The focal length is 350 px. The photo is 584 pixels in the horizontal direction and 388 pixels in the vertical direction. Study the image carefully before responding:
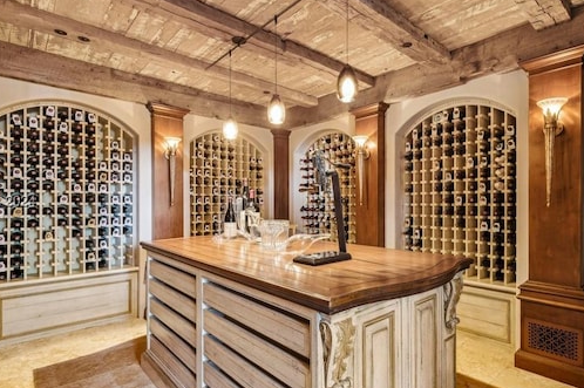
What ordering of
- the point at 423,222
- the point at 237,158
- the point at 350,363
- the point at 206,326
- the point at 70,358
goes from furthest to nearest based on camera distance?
the point at 237,158 > the point at 423,222 > the point at 70,358 > the point at 206,326 > the point at 350,363

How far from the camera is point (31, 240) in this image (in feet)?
12.5

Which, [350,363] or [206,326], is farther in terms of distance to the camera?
[206,326]

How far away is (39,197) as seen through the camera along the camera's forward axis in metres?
3.85

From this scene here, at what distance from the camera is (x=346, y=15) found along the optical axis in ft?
8.32

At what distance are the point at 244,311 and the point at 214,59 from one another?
286 centimetres

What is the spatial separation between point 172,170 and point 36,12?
2.02 m

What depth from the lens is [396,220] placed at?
405cm

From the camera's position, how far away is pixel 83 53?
3734 millimetres

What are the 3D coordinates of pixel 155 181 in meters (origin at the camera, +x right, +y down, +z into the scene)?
(-1.65, -0.15, 4.43)

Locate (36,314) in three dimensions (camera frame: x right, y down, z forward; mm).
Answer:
(-2586, 1241, 3764)

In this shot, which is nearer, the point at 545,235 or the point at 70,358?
the point at 545,235

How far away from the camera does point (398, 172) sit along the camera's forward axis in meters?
4.09

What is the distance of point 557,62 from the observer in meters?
2.66

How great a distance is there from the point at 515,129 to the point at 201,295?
10.2 feet

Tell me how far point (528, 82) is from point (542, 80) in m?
0.17

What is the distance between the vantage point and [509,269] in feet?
10.5

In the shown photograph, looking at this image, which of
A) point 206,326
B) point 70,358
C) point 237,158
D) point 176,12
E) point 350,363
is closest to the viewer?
point 350,363

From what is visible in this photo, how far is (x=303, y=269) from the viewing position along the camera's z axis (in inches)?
69.2

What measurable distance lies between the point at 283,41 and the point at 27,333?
383cm

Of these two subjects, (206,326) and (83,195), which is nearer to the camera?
(206,326)

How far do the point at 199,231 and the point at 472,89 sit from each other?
378cm

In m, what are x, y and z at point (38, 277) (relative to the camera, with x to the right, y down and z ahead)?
(-2.62, 0.87, 3.84)
